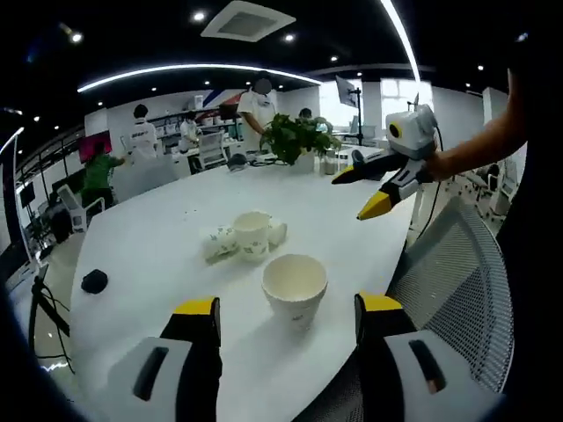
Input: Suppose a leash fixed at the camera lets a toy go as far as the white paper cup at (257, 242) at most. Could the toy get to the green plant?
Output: No.
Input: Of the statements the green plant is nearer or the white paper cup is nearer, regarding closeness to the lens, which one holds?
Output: The white paper cup is nearer.
